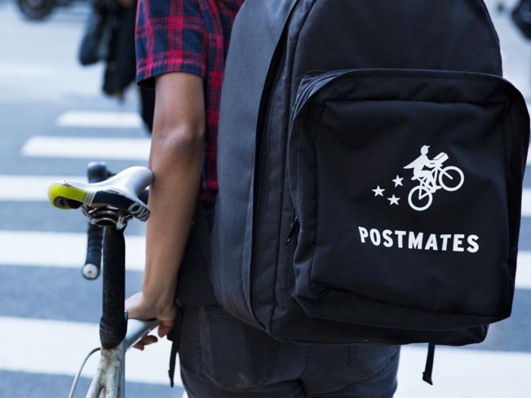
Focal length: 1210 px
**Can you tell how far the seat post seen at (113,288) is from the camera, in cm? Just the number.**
170.8

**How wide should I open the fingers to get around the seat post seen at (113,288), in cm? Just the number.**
3.0

